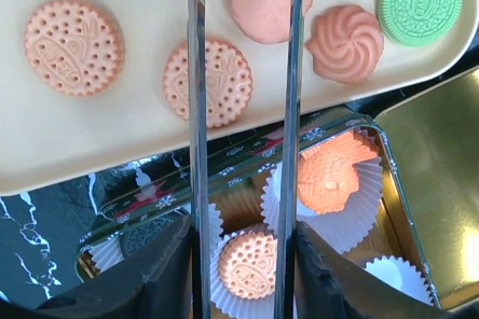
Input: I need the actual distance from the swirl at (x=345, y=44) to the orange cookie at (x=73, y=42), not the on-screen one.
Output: Straight line: 140 mm.
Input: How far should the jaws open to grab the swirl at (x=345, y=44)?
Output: It's about 38 mm across.
